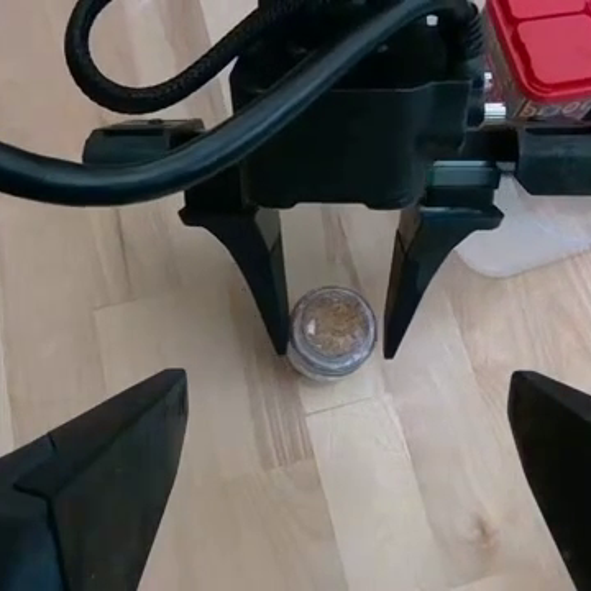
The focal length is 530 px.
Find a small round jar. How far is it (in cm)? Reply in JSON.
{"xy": [334, 319], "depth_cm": 24.1}
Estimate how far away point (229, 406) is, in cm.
26.9
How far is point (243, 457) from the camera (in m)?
0.263
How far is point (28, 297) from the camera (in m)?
0.276
